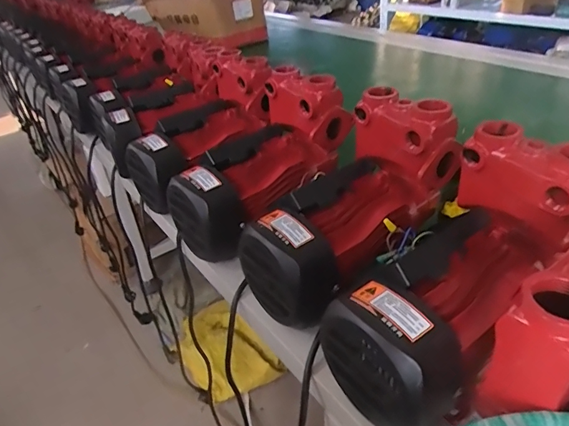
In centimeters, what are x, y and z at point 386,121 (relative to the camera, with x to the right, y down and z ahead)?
(11.3, -10.2, 48.5)

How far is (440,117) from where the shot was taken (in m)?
0.452

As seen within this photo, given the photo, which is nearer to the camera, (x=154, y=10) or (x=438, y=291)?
(x=438, y=291)

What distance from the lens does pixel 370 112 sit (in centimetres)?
51.0

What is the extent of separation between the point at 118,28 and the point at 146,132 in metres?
0.493

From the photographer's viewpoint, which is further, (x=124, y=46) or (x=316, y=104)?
(x=124, y=46)

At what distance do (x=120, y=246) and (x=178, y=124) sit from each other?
105.8cm

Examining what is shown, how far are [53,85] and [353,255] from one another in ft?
3.600

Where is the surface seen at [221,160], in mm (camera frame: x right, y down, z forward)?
(-84, -71, 591)

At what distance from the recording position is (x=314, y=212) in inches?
18.72

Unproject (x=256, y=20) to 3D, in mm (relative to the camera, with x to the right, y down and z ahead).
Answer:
(-92, -641, 1460)

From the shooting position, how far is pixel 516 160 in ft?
1.279

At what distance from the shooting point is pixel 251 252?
479 millimetres

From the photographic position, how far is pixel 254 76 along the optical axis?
2.126 feet

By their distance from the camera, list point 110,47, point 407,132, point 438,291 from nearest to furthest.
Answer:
point 438,291 → point 407,132 → point 110,47

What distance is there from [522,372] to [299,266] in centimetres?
21.6

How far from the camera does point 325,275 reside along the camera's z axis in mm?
441

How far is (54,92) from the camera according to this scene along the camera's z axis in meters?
1.230

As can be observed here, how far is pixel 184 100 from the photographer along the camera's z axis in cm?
78.0

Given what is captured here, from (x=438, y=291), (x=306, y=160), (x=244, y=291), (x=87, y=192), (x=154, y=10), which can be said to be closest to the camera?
(x=438, y=291)

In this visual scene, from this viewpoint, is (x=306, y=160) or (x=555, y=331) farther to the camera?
(x=306, y=160)

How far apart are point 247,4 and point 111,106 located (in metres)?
0.768

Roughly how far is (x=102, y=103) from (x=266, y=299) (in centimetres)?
57.9
